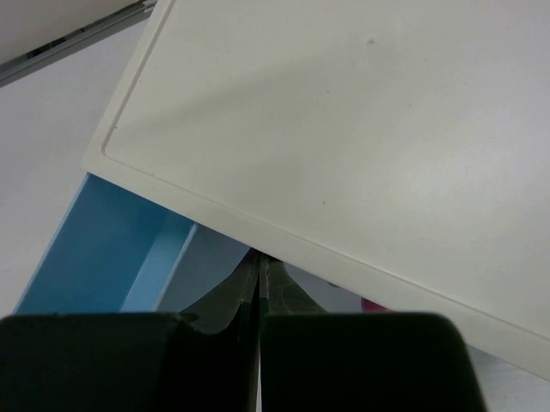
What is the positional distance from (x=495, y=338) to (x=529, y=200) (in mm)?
43

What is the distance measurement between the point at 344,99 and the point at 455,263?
70 millimetres

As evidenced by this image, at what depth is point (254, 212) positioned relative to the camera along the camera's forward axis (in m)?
0.130

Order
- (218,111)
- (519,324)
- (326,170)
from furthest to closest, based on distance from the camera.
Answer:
(218,111) > (326,170) > (519,324)

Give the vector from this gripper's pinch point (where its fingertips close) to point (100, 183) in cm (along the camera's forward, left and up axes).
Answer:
(2.8, 8.7, 3.2)

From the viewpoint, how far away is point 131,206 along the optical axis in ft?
0.659

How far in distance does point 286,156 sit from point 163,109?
2.62 inches

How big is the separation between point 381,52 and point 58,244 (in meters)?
0.173

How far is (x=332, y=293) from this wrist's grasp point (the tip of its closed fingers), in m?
0.141

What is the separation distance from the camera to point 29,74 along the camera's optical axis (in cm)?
47.8

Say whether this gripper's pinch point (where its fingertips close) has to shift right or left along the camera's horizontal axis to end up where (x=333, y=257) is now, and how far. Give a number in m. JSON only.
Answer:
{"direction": "right", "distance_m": 0.025}

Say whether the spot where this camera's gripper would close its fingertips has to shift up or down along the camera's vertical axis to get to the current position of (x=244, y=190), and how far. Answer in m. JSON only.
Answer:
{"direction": "up", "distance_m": 0.026}

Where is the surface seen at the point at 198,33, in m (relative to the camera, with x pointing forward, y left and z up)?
(0.159, 0.037, 0.083)

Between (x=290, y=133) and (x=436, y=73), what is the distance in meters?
0.056

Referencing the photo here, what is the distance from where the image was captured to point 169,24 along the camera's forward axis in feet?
0.547

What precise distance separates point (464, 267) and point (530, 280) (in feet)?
0.057

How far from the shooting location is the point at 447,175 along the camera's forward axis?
0.363ft

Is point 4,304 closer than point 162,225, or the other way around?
point 162,225

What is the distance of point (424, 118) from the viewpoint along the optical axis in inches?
4.61

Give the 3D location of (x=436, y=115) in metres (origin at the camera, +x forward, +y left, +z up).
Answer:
(0.116, -0.055, 0.032)

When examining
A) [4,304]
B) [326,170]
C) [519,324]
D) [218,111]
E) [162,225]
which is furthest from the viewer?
[4,304]

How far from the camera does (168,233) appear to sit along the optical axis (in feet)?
0.754

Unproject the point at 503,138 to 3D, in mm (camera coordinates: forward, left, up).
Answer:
(107, -72, 22)

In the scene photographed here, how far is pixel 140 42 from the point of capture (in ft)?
0.555

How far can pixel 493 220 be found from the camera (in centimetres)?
10.4

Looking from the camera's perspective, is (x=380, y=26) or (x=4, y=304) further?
(x=4, y=304)

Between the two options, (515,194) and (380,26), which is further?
(380,26)
